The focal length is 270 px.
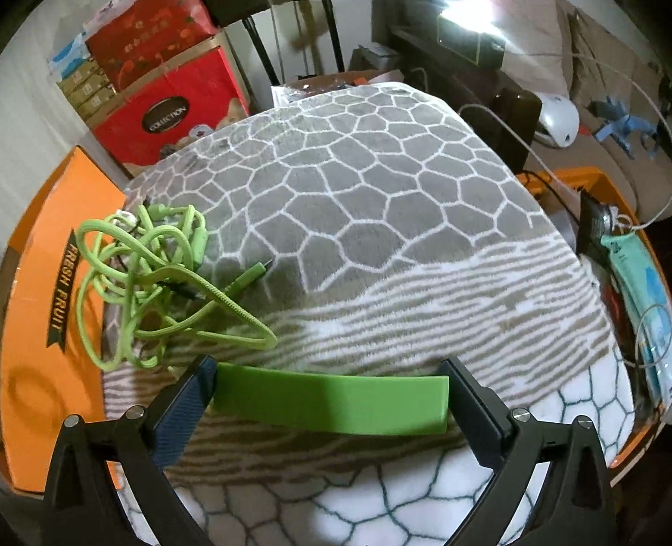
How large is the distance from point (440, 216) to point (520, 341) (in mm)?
86

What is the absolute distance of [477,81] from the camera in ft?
1.001

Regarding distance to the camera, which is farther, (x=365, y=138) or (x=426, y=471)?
(x=365, y=138)

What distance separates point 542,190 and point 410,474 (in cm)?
32.9

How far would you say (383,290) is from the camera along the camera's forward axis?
0.134 m

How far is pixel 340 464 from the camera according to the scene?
0.314ft

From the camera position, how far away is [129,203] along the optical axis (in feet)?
0.713

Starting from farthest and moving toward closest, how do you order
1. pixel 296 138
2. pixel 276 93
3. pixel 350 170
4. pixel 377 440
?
pixel 276 93
pixel 296 138
pixel 350 170
pixel 377 440

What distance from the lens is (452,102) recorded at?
400 millimetres

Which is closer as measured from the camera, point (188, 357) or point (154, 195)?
point (188, 357)

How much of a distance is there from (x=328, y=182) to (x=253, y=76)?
0.918m

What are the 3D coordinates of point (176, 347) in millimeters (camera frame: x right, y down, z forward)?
(-97, 45, 135)

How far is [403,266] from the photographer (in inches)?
5.45

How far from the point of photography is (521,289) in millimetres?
121

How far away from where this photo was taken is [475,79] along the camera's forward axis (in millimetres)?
308

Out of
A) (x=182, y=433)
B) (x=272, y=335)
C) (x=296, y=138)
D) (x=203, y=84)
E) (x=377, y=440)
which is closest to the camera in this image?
(x=182, y=433)

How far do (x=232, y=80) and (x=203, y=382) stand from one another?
0.569 metres

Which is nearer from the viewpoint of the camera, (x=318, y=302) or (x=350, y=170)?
(x=318, y=302)

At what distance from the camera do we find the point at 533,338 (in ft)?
0.351

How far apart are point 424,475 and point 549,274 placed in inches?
5.13

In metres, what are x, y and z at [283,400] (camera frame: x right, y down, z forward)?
(-0.021, 0.051, 0.097)

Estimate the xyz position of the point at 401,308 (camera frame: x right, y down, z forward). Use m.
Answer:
(0.033, 0.018, 0.128)

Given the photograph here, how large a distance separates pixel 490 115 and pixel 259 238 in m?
0.366
